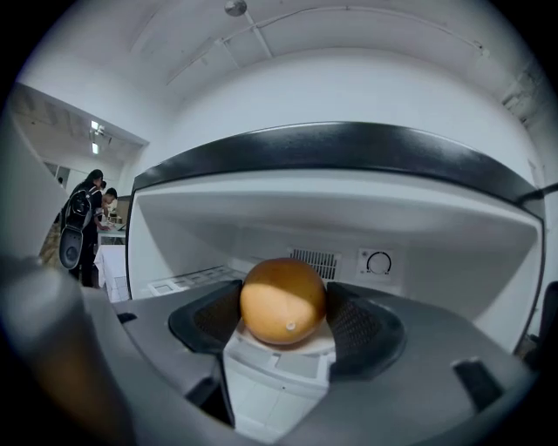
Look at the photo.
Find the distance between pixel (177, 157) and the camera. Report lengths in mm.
96 millimeters.
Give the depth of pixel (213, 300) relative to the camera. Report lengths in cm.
6.1 centimeters.
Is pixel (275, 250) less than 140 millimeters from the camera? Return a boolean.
False
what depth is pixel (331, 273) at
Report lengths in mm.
234 millimeters.
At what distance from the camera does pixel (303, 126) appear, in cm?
6.2 centimeters.
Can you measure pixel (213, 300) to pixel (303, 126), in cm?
10.7 centimeters.
